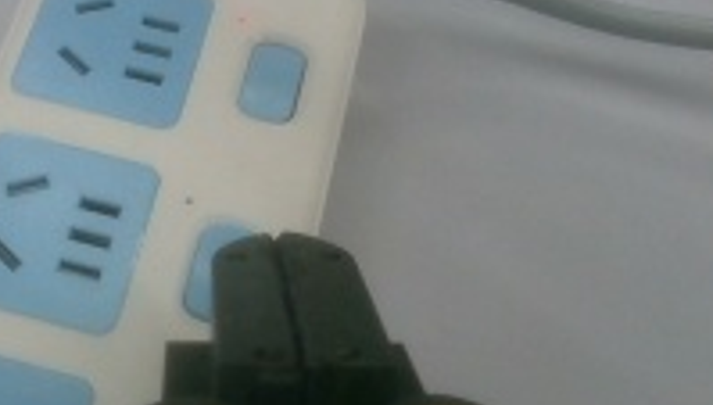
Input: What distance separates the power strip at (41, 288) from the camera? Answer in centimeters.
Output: Its depth is about 13.2 cm.
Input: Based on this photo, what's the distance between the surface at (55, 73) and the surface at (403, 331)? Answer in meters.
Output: Somewhere around 0.093 m.
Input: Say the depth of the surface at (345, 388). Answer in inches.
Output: 3.2 in from the camera.
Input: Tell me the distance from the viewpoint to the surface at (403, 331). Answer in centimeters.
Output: I'd estimate 17.7 cm.
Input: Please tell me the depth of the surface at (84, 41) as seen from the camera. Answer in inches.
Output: Roughly 6.1 in from the viewpoint.
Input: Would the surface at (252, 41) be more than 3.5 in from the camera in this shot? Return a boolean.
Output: True
